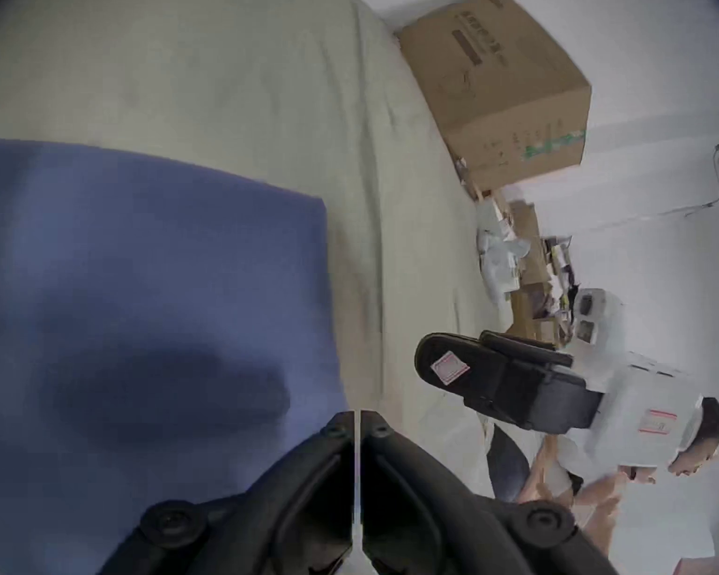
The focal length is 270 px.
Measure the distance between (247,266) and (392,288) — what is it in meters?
0.153

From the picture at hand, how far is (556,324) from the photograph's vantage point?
1.239m

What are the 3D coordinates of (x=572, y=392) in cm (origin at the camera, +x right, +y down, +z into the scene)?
(11.4, 5.4, 10.5)

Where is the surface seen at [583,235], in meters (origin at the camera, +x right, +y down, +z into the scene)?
(2.287, -0.569, 2.068)

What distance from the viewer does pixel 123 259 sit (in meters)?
0.084

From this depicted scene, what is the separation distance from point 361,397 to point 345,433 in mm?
116

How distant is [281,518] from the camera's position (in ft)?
0.150

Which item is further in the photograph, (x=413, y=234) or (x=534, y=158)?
(x=534, y=158)

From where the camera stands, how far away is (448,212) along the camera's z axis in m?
0.485

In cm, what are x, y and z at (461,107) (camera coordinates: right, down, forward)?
(29.7, -53.1, 63.5)

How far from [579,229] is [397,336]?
2.898 metres

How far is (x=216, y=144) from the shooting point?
0.436 feet

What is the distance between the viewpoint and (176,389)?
9.2 centimetres

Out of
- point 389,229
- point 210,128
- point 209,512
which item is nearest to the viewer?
point 209,512

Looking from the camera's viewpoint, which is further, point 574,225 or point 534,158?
point 574,225

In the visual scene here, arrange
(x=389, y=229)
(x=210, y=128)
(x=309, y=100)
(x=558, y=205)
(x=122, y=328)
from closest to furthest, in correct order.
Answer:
(x=122, y=328) → (x=210, y=128) → (x=309, y=100) → (x=389, y=229) → (x=558, y=205)

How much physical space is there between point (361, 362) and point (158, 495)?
0.536 feet

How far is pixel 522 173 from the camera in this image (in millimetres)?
900

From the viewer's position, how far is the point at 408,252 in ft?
0.989

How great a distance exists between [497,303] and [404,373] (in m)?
0.581

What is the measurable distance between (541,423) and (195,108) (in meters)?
0.274

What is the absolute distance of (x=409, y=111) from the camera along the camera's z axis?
1.512 ft

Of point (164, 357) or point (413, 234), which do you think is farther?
point (413, 234)
